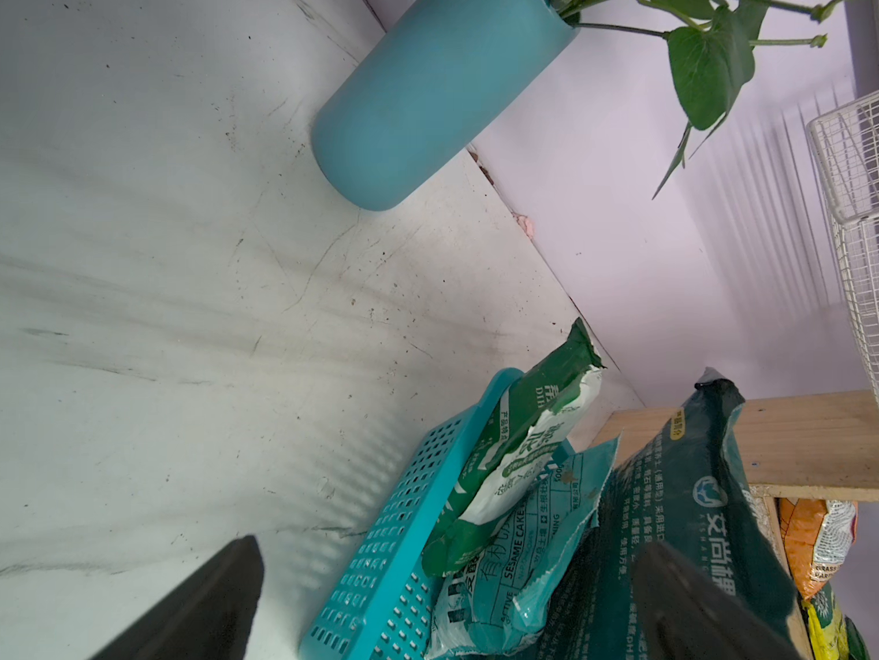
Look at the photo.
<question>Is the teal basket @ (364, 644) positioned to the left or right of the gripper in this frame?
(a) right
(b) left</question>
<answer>b</answer>
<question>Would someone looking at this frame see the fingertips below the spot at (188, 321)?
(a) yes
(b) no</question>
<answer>a</answer>
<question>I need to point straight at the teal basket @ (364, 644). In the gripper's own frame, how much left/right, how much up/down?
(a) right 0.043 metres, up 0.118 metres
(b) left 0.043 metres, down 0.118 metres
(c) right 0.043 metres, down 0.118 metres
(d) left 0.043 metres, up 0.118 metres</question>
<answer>b</answer>
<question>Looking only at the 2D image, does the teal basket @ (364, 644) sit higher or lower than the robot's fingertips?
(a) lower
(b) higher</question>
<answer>a</answer>
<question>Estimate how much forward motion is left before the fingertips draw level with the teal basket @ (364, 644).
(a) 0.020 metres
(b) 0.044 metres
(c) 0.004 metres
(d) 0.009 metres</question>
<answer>b</answer>
